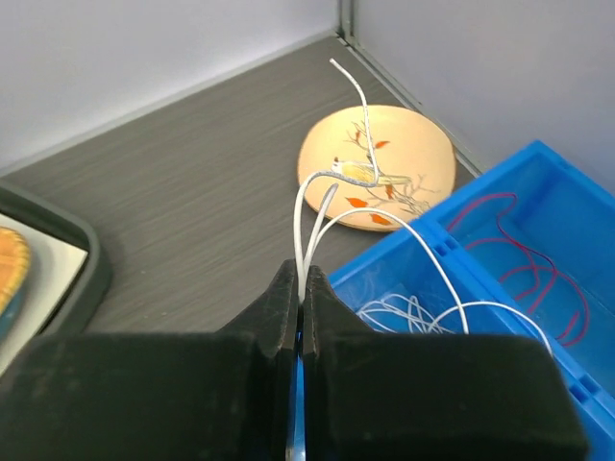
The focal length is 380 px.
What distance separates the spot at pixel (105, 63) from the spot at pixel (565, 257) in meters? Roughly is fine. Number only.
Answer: 0.64
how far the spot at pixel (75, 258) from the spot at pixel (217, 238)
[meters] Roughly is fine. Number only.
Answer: 0.16
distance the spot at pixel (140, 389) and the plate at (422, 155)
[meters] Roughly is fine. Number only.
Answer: 0.49
